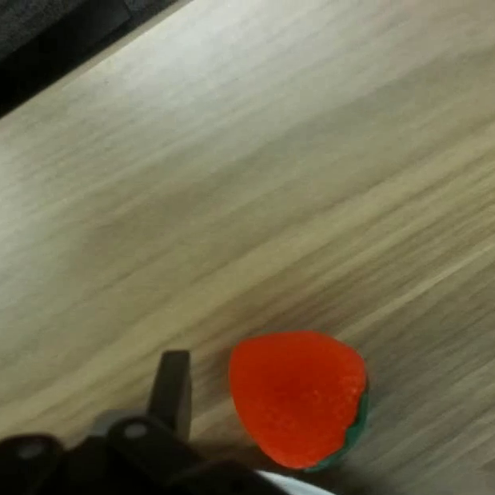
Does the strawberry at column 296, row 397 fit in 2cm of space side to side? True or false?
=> False.
